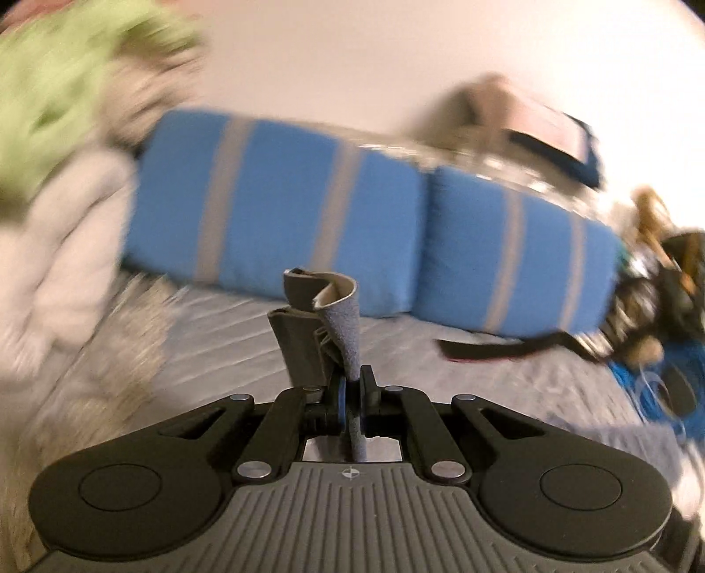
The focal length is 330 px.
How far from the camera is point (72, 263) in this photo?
36.5 cm

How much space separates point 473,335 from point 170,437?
2.286 feet

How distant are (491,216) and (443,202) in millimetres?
111

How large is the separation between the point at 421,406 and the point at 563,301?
2.509 feet

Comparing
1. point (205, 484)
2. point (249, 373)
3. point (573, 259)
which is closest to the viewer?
point (205, 484)

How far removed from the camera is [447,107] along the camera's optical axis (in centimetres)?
81.0

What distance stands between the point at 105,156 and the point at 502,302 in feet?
2.707

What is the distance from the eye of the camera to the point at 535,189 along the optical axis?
0.726 meters

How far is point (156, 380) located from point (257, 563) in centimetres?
45.0

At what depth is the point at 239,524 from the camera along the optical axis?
0.041 m

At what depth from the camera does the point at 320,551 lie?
1.49 inches

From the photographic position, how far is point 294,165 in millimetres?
553

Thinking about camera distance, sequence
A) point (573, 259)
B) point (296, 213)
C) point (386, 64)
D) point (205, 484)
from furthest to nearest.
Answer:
point (386, 64) → point (573, 259) → point (296, 213) → point (205, 484)

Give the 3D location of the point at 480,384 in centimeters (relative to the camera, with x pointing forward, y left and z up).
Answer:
(56.2, -24.3, -16.2)

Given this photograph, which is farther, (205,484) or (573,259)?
(573,259)

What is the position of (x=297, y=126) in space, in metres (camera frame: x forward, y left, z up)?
(0.567, 0.100, 0.328)

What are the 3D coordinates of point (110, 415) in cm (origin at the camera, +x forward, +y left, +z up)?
(30.8, 29.8, -14.8)

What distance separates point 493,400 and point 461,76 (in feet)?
2.818

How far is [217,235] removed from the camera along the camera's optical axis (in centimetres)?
54.2

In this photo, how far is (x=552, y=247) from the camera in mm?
651

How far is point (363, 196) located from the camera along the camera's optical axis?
59.6cm

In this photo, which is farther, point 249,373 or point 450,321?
point 450,321
